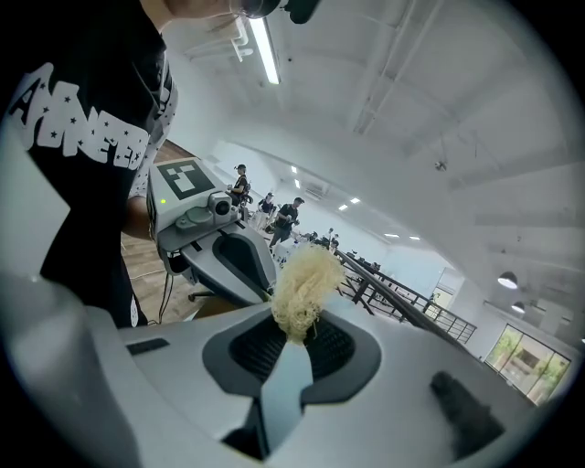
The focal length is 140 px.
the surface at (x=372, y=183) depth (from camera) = 9 ft
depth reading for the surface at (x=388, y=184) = 8 ft
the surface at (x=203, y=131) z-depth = 7 ft
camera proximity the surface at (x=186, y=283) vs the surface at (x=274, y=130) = the surface at (x=186, y=283)
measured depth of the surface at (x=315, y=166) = 9 ft
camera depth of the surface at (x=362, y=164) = 8 ft
